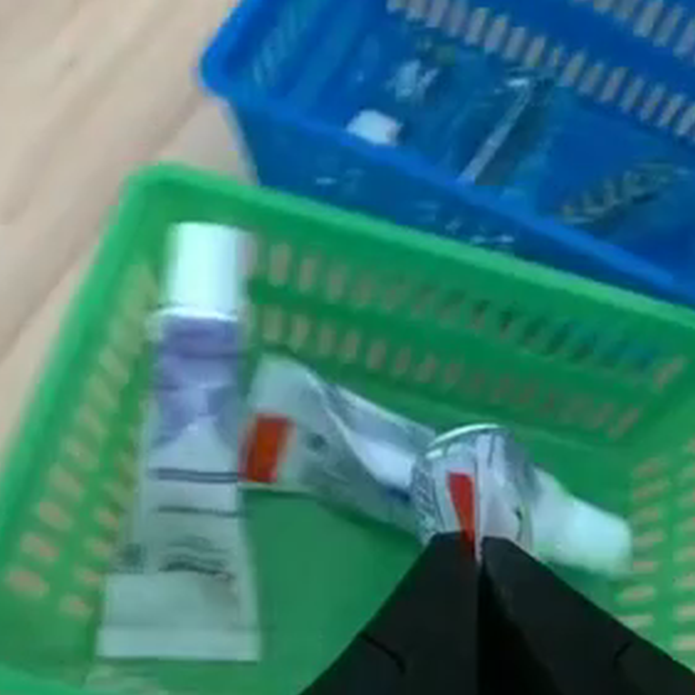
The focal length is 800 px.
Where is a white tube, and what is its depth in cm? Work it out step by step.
Location: (179, 589)
Opposite edges: (179, 226), (179, 659)
Span in pixels = 659 - 226 = 433 px
True span ≈ 9.8 cm
Depth = focal length × true span / span in pixels = 800 × 9.8 / 433 = 18.1 cm
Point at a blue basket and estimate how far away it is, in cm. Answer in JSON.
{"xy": [683, 75], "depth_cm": 25.4}
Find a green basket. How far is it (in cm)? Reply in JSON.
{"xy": [476, 337], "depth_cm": 19.5}
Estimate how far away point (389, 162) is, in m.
0.188
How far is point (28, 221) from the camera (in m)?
0.228
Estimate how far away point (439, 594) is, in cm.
8.6
